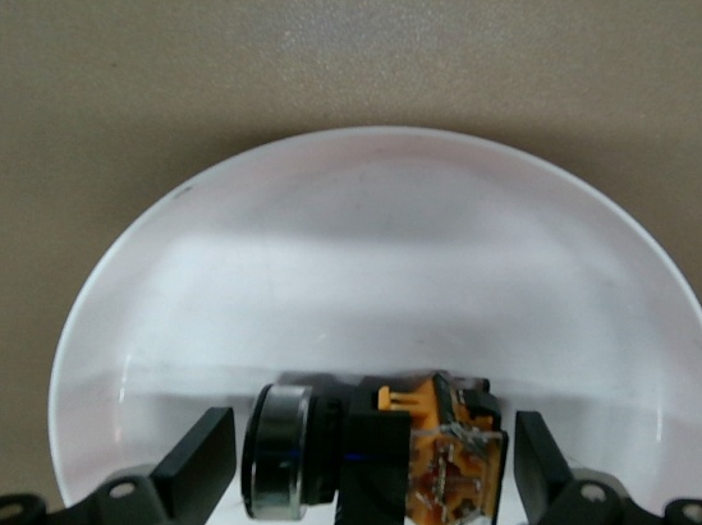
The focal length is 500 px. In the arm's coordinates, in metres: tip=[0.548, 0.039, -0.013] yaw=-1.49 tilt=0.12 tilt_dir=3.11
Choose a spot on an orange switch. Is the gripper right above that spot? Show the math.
Orange switch: pixel (441, 474)
Where the gripper would land: (379, 424)
Error right in the picture ≈ 0.019 m
Error up in the picture ≈ 0.009 m (measured parallel to the ground, though from here the point appears below the landing spot)
Picture right, in the arm's axes = (cos(yaw), sin(yaw)) = (cos(-1.49), sin(-1.49)) = (0.081, -0.997)
Picture up, in the arm's axes = (-sin(yaw), cos(yaw)) = (0.997, 0.081)
Move = error right × picture right + error up × picture up = 0.019 × (0.081, -0.997) + 0.009 × (0.997, 0.081) = (0.011, -0.018) m
Goal = tip + move = (0.548, 0.039) + (0.011, -0.018) = (0.559, 0.021) m
Length of the move = √(0.011² + (-0.018)²) = 0.021 m
Lined up (within 0.02 m)? 0.021 ≥ 0.02, so no
